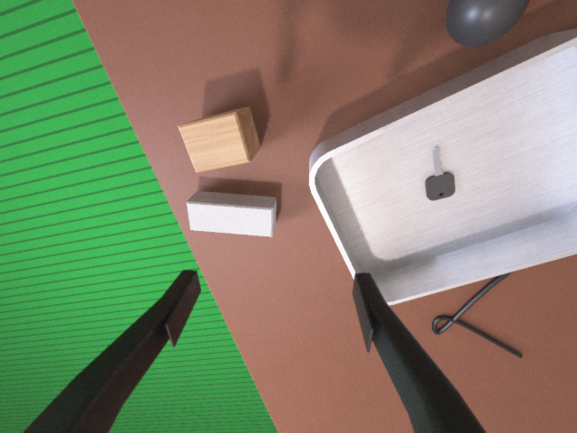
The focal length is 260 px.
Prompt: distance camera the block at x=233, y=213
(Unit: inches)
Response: 9.3 inches

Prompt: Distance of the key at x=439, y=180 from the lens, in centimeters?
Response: 23.0 centimeters

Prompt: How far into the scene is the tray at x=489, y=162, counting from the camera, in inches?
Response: 8.8 inches

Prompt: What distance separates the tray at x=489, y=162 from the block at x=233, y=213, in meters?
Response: 0.228 meters

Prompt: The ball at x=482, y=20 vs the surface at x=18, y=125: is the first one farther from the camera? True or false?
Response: False

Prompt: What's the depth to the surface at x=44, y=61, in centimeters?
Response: 100.0 centimeters

